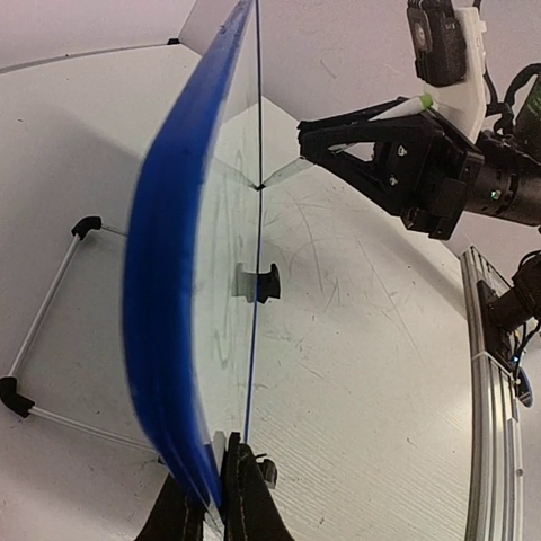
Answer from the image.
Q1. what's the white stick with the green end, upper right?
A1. It looks like a pen or marker held in the other robot arm's black gripper.

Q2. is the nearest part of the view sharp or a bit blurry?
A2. a bit blurry

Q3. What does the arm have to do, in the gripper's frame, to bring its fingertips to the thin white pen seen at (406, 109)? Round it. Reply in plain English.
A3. 0.12 metres to the right, 0.08 metres up and 0.17 metres forward, gripper frame.

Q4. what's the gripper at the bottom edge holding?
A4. a blue-edged board

